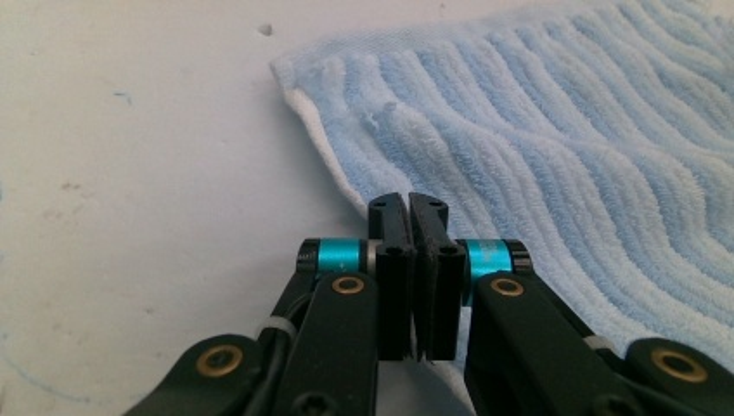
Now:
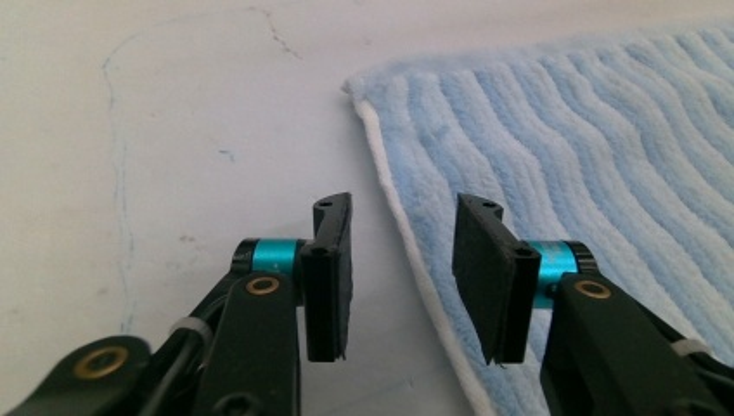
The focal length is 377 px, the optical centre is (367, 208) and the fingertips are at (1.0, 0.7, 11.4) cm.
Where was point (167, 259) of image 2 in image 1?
[45, 208]
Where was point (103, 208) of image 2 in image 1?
out of view
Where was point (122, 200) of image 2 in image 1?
out of view
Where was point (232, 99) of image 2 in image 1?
[132, 41]
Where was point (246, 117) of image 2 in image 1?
[148, 60]
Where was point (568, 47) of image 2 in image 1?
[516, 21]
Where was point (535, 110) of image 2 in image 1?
[487, 92]
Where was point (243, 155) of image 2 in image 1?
[142, 97]
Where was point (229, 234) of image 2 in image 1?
[123, 181]
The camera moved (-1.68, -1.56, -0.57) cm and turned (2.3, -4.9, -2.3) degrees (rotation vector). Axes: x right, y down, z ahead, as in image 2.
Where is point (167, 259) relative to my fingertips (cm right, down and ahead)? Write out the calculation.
In image 1: (45, 208)
Lens distortion: small
With the camera's turn undone = (45, 208) rotated by (-2.3, 4.9, 2.3) degrees = (97, 211)
Disparity in x = 97 - 167 = -70 px
Pixels from centre = 97 - 367 = -270 px
Depth = (focal length * move right - pixels from centre * move ahead) / disparity = (377 * (-1.68) - (-270) * (-0.57)) / (-70) = (-633.36 - 153.9) / (-70) = -787.26 / (-70) = 11.2 cm
Right of the camera = (x - centre x) * depth / focal length = (167 - 367) * 11.2 / 377 = -5.9 cm
Down from the camera = (y - centre y) * depth / focal length = (259 - 208) * 11.2 / 377 = 1.5 cm
From the fingertips = (right, down, depth) - fingertips = (-5.9, 1.5, 11.2) - (1.0, 0.7, 11.4) = (-6.9, 0.8, -0.2) cm
Between the fingers? no
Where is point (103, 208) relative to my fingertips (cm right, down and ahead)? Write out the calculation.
In image 1: out of view, so can't triangulate
Depth: about 12.5 cm
Right of the camera = (x - centre x) * depth / focal length = (103 - 367) * 12.5 / 377 = -8.8 cm
Down from the camera = (y - centre y) * depth / focal length = (208 - 208) * 12.5 / 377 = 0.0 cm
From the fingertips = (right, down, depth) - fingertips = (-8.8, 0.0, 12.5) - (1.0, 0.7, 11.4) = (-9.8, -0.7, 1.1) cm
Between the fingers? no
